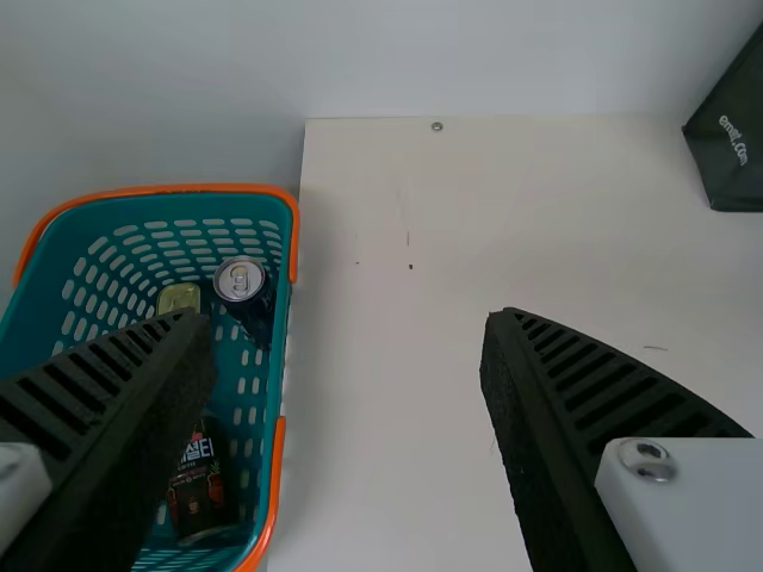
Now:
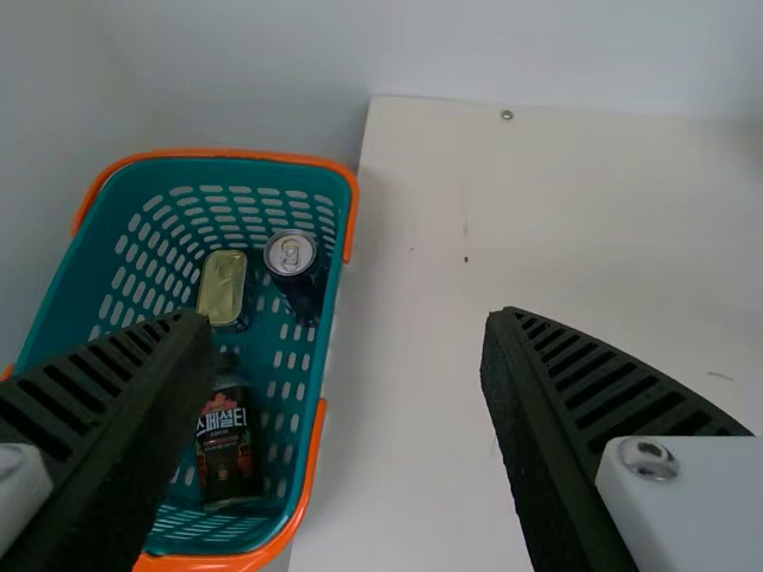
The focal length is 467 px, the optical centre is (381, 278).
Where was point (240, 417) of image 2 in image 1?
[206, 448]
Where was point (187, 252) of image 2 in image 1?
[139, 290]
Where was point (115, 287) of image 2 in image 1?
[65, 333]
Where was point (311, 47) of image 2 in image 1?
[241, 79]
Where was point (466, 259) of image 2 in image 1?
[411, 266]
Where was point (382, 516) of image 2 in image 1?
[353, 524]
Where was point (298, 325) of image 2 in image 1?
[259, 350]
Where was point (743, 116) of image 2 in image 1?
[649, 108]
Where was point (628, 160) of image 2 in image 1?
[552, 158]
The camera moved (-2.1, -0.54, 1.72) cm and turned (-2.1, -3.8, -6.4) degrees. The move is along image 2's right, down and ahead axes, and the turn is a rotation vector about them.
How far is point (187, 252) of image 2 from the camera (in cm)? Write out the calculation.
Match in image 1: (139, 290)
Lens distortion: small
Without the rotation = (139, 290) rotated by (2.1, 3.8, 6.4) degrees = (178, 248)
Disparity in x = 178 − 187 = -9 px, too small to triangulate
Depth by eye ≈ 59.5 cm
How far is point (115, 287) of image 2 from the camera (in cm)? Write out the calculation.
Match in image 1: (65, 333)
Lens distortion: small
Without the rotation = (65, 333) rotated by (2.1, 3.8, 6.4) degrees = (106, 282)
Disparity in x = 106 − 115 = -9 px, too small to triangulate
Depth by eye ≈ 48.0 cm
